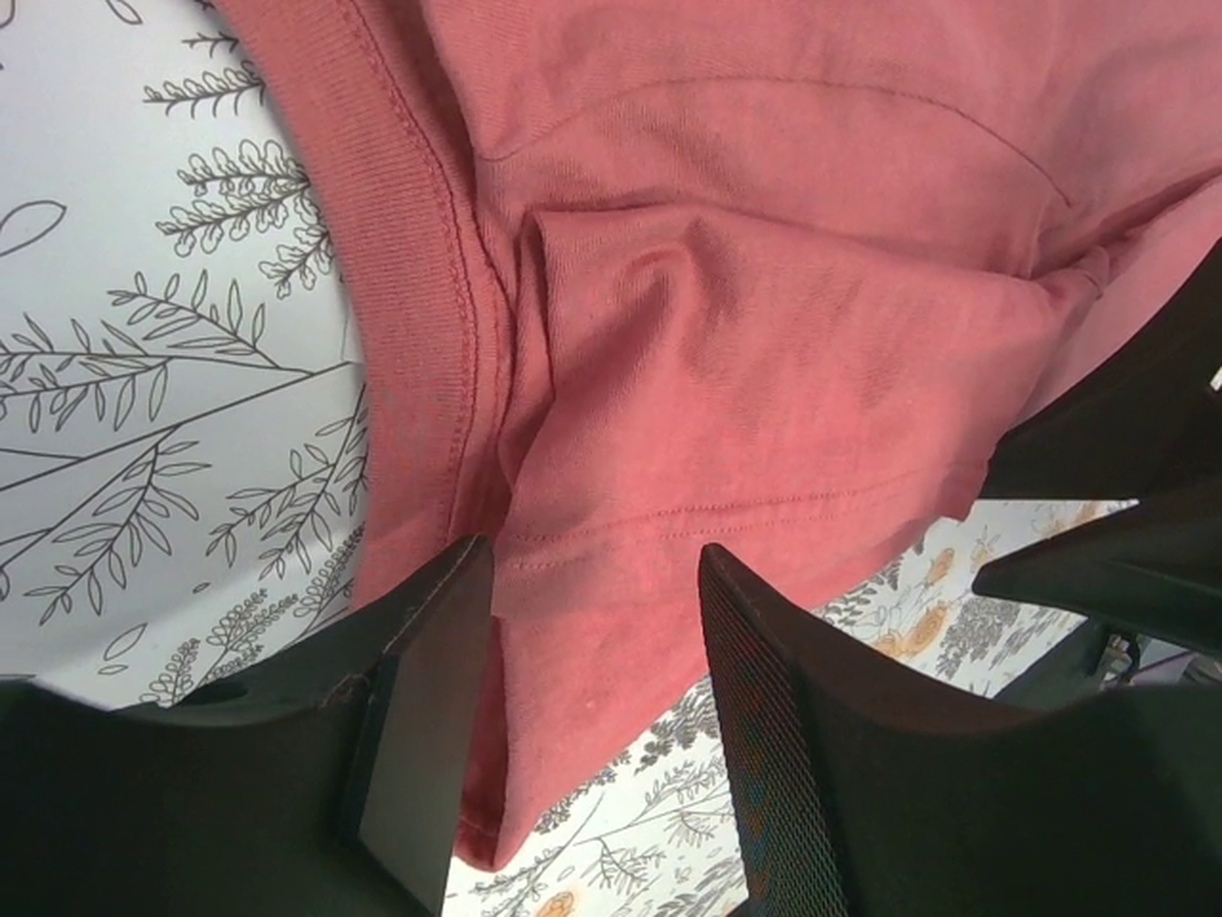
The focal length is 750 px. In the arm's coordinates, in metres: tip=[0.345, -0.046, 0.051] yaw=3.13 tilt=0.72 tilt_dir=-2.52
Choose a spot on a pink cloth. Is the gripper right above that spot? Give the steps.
Pink cloth: pixel (728, 272)
Spot straight below the gripper: (541, 517)
Gap right in the image ≈ 0.049 m
Gap up in the image ≈ 0.047 m
Image right, in the arm's axes = (cos(yaw), sin(yaw)) = (cos(3.13), sin(3.13)) = (-1.000, 0.012)
Image up, in the arm's axes = (-sin(yaw), cos(yaw)) = (-0.012, -1.000)
Move = gap right * image right + gap up * image up = 0.049 * (-1.000, 0.012) + 0.047 * (-0.012, -1.000) = (-0.050, -0.046) m
New position = tip + move = (0.345, -0.046) + (-0.050, -0.046) = (0.295, -0.092) m
Distance to move = sqrt((-0.050)^2 + (-0.046)^2) = 0.068 m
Lined up (within 0.02 m)? 0.068 >= 0.02, so no
